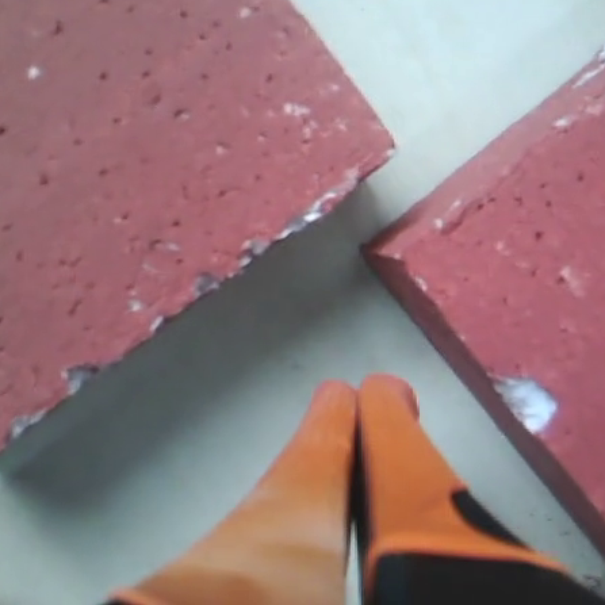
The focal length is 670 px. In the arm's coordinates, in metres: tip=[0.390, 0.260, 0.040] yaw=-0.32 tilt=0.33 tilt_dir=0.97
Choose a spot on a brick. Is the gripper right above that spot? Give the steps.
Brick: pixel (601, 272)
Going straight down, the gripper lands at: (338, 366)
Offset right in the picture ≈ 0.048 m
Offset up in the picture ≈ 0.029 m
Picture right, in the arm's axes = (cos(yaw), sin(yaw)) = (cos(-0.32), sin(-0.32)) = (0.949, -0.315)
Picture up, in the arm's axes = (-sin(yaw), cos(yaw)) = (0.315, 0.949)
Move = offset right × picture right + offset up × picture up = 0.048 × (0.949, -0.315) + 0.029 × (0.315, 0.949) = (0.055, 0.012) m
Goal = tip + move = (0.390, 0.260) + (0.055, 0.012) = (0.445, 0.272) m
Length of the move = √(0.055² + 0.012²) = 0.056 m
Lined up (within 0.02 m)? 0.056 ≥ 0.02, so no
